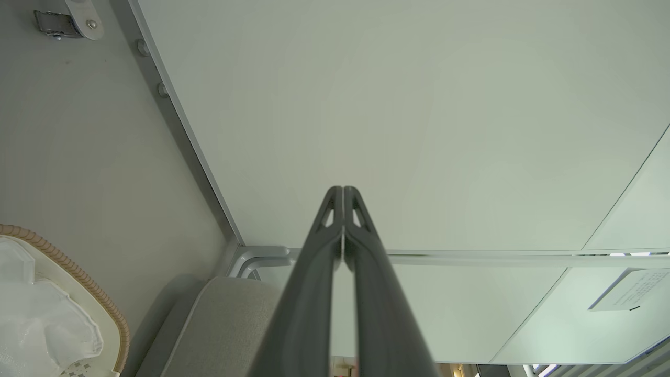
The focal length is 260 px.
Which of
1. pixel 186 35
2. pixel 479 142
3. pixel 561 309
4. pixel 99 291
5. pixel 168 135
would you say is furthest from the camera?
pixel 561 309

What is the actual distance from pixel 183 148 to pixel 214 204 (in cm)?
23.5

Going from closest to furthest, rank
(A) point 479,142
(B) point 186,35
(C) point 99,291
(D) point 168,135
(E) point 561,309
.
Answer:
1. (C) point 99,291
2. (B) point 186,35
3. (A) point 479,142
4. (D) point 168,135
5. (E) point 561,309

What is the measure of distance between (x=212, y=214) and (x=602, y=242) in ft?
4.093

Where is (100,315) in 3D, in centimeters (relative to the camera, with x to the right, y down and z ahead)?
(-34.3, 19.9, 35.1)

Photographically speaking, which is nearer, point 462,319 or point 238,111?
point 238,111

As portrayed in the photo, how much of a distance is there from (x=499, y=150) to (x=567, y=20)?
272 mm

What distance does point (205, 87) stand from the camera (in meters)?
0.565

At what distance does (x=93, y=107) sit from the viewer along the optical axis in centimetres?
46.5

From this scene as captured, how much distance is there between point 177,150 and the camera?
2.276ft

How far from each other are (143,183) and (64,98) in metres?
0.224

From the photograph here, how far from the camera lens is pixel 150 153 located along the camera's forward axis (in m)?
0.602

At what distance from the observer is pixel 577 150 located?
57.5cm

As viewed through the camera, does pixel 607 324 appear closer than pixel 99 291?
No

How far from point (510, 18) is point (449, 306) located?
104.5 centimetres

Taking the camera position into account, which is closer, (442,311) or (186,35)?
(186,35)

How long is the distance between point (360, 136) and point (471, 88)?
250 millimetres

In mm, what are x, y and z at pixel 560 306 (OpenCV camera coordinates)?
(896, 512, 990)

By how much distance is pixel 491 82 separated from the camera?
505 millimetres

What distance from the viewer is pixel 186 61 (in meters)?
0.532

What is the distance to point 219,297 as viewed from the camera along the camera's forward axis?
23.60 inches

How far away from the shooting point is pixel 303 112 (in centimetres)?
58.5

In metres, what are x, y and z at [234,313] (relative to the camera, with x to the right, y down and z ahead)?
(-0.230, 0.303, 0.570)
